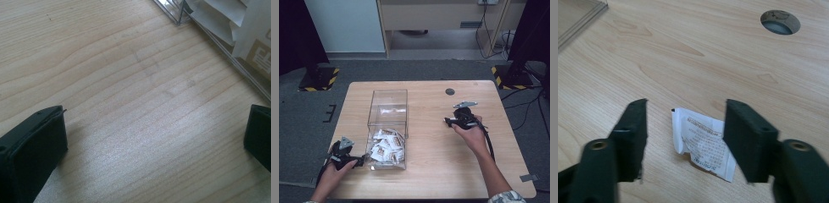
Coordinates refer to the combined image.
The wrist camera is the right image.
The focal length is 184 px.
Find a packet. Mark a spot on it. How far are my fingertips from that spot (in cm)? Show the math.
Where the fingertips would meet: pixel (684, 115), depth ≈ 11.2 cm
Packet: pixel (703, 143), depth ≈ 16.4 cm
Forward = object depth − fingertip depth = 16.4 − 11.2 = 5.2 cm
Right of the fingertips ≈ 2.1 cm
Down from the fingertips ≈ 2.9 cm
Total distance = √(forward² + right² + down²) = √(5.2² + 2.1² + 2.9²) = 6.3 cm
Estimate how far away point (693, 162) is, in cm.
15.5
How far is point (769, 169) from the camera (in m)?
0.074
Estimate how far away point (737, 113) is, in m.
0.088
